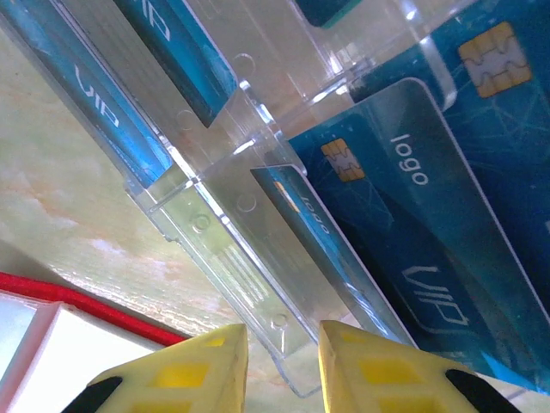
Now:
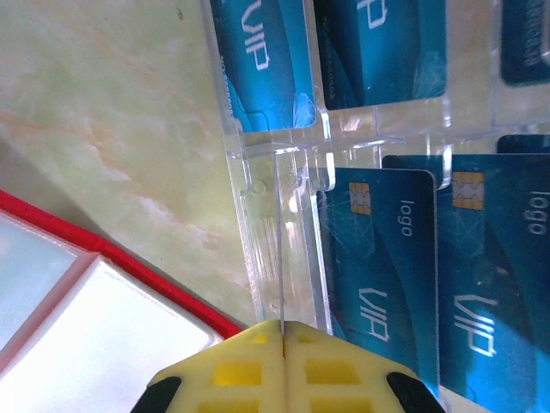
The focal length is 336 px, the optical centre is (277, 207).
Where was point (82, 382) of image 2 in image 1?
out of view
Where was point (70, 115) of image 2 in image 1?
[5, 174]
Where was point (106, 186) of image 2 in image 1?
[55, 235]
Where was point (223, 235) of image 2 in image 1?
[181, 263]
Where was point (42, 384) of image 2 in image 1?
out of view
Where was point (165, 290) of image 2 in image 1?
[135, 327]
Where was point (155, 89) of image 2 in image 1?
[80, 132]
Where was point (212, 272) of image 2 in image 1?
[180, 302]
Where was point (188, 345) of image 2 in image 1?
hidden
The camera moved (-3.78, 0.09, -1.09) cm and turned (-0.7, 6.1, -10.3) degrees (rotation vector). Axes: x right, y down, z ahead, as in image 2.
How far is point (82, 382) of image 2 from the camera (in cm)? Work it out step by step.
Match in image 1: out of view, so can't triangulate
Estimated depth ~ 15.6 cm
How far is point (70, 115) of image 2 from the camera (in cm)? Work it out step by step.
Match in image 1: (5, 174)
Lens distortion: small
With the camera's turn undone = (5, 174) rotated by (0.7, -6.1, 10.3) degrees = (-48, 110)
Disparity in x = -48 - 70 = -118 px
Pixels from centre = -48 - 277 = -325 px
Depth = (focal length * move right - pixels from centre * move ahead) / disparity = (336 * (-3.78) - (-325) * (-1.09)) / (-118) = (-1270.08 - 354.25) / (-118) = -1624.33 / (-118) = 13.8 cm
